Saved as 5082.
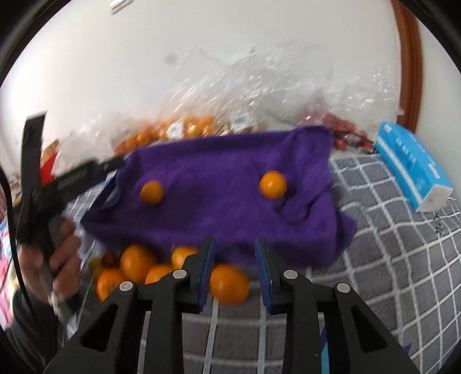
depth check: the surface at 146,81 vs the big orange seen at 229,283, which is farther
Seen from the camera, of the surface at 146,81 and the big orange seen at 229,283 the further one is the surface at 146,81.
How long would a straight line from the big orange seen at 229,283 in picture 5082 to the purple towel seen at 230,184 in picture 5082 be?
The distance separating the big orange seen at 229,283 in picture 5082 and the purple towel seen at 230,184 in picture 5082 is roughly 145 mm.
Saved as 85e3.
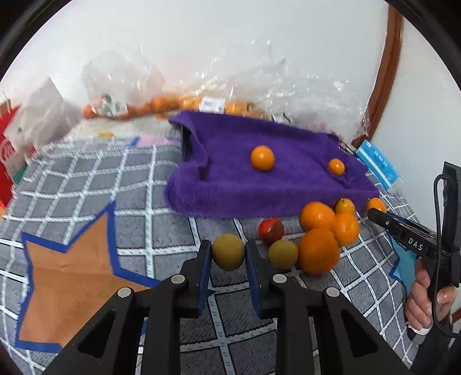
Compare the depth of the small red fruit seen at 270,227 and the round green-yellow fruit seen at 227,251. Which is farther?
Between the small red fruit seen at 270,227 and the round green-yellow fruit seen at 227,251, the greater distance from the camera belongs to the small red fruit.
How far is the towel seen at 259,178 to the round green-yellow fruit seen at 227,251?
The straight-line distance between the towel seen at 259,178 and the round green-yellow fruit seen at 227,251 is 136 mm.
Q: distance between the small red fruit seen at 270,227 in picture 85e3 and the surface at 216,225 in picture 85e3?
Measured in 3D, the distance from the small red fruit seen at 270,227 in picture 85e3 to the surface at 216,225 in picture 85e3 is 50 mm.
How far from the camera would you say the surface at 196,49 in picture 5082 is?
The surface at 196,49 in picture 5082 appears at a camera distance of 257 mm.
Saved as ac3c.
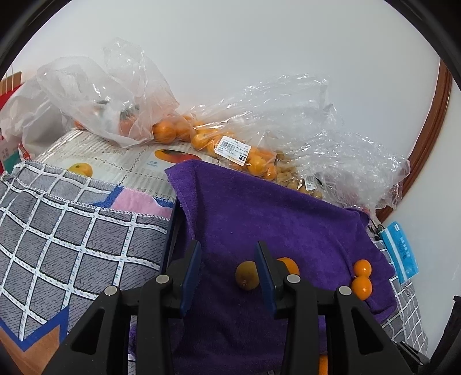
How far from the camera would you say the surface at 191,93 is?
In camera coordinates, the surface at 191,93 has a depth of 310 mm.
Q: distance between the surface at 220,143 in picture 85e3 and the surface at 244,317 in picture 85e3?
From the surface at 220,143 in picture 85e3 to the surface at 244,317 in picture 85e3 it is 244 mm.
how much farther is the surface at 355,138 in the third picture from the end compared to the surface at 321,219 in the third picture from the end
Compared with the surface at 321,219 in the third picture from the end, the surface at 355,138 in the third picture from the end is farther from the lens by 119 mm.
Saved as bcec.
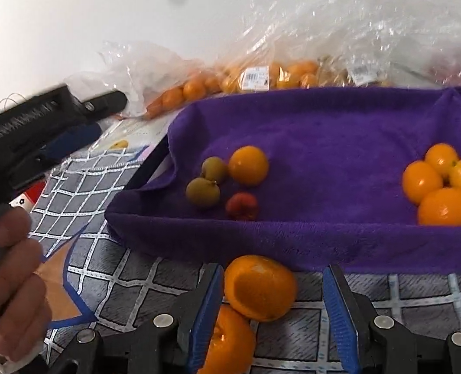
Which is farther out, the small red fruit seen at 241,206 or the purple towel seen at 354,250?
Of the small red fruit seen at 241,206 and the purple towel seen at 354,250, the one sitting further away is the small red fruit.
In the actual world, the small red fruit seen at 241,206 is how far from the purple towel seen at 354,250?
The distance separating the small red fruit seen at 241,206 and the purple towel seen at 354,250 is roughly 87 mm.
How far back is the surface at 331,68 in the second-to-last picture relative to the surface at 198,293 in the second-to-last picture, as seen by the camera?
The surface at 331,68 in the second-to-last picture is more remote from the camera than the surface at 198,293 in the second-to-last picture by 137 mm.
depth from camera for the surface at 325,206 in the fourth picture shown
The surface at 325,206 in the fourth picture shown appears at a camera distance of 192 mm.
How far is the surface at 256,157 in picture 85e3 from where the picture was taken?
The camera is separated from the surface at 256,157 in picture 85e3 by 223 mm.
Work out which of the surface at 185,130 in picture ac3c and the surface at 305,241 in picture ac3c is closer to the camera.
In the comparison between the surface at 185,130 in picture ac3c and the surface at 305,241 in picture ac3c, the closer to the camera is the surface at 305,241 in picture ac3c.
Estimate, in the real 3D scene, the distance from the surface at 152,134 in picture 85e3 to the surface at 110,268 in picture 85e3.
From the surface at 152,134 in picture 85e3 to the surface at 110,268 in picture 85e3 it is 231 mm.
